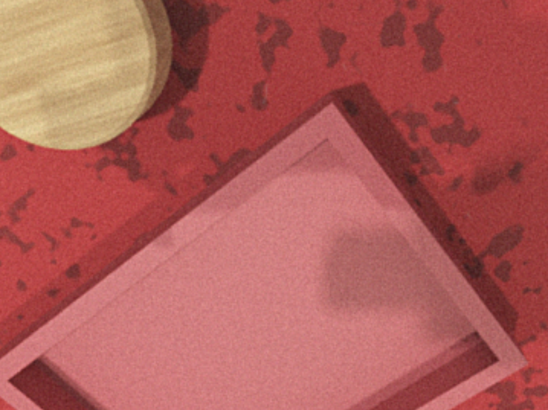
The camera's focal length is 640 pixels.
nearer to lens (the cylinder at column 55, row 35 / the tray at column 260, row 337): cylinder
the point at column 507, row 255 depth (from camera) (millimetres): 189
distance from camera to the point at column 223, row 200 (millimetres): 172
the point at column 130, row 390 camera depth (millimetres): 212
the cylinder at column 55, row 35 → the tray at column 260, row 337 length (millimetres): 103
more distant of the point at column 61, row 12 / the point at column 203, row 147: point at column 203, row 147
